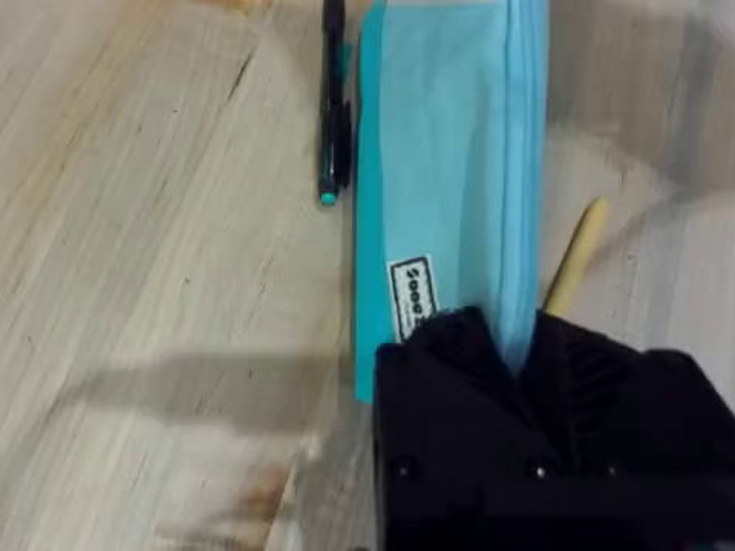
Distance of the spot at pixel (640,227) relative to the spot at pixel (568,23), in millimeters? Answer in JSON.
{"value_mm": 127}
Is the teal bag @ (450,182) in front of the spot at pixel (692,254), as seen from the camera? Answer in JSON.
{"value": true}
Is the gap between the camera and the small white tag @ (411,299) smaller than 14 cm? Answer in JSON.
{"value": false}
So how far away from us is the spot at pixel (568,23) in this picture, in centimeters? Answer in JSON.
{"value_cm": 32.6}
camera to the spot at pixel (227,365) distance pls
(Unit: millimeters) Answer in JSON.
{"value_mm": 251}
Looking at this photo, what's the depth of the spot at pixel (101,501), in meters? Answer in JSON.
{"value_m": 0.231}
